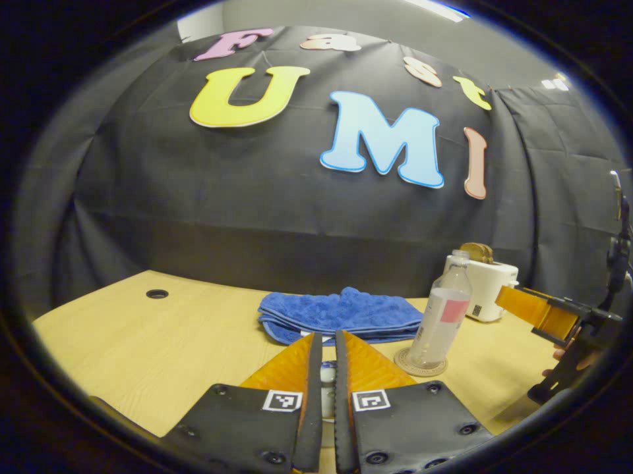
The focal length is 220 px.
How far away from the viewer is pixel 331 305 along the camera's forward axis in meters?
0.412

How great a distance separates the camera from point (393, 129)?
509mm

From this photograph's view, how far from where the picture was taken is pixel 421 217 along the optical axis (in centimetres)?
53.7

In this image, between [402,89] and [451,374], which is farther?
[402,89]

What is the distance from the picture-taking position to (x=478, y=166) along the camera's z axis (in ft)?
1.794

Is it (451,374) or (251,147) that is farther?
(251,147)

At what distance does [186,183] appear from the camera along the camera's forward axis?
45.2cm

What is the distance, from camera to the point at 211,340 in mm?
263

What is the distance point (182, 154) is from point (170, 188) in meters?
0.109

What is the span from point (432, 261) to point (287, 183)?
1.569 feet

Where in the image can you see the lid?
(327, 374)

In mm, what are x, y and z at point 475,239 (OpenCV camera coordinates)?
(537, 6, 567)

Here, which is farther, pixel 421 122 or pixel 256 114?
pixel 421 122

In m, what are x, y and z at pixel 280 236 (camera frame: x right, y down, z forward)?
(-0.087, -0.003, 0.503)

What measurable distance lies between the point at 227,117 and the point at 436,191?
63.7 cm

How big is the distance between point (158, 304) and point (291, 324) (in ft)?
0.920

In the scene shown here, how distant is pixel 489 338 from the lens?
0.286 metres

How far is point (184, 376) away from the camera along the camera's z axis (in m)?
0.163
